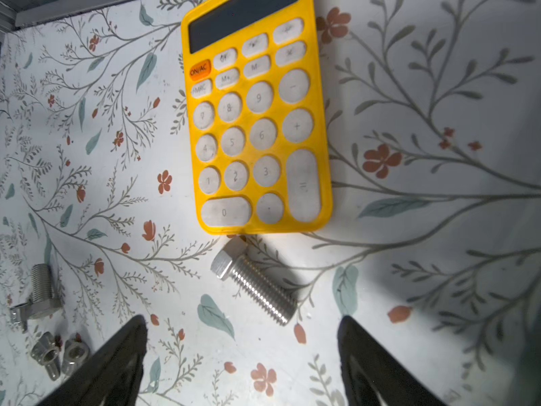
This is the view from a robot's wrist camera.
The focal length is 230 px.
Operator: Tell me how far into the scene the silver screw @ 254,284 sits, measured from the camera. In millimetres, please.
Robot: About 129 mm.
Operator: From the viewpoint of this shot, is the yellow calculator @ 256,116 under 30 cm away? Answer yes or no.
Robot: Yes.
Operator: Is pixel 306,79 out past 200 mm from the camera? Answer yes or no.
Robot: No.
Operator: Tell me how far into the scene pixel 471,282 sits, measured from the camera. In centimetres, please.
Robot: It's 10.8 cm away.
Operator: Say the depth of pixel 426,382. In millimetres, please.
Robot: I'd estimate 112 mm.
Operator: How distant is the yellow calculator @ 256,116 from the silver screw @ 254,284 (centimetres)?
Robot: Roughly 9.0 cm.
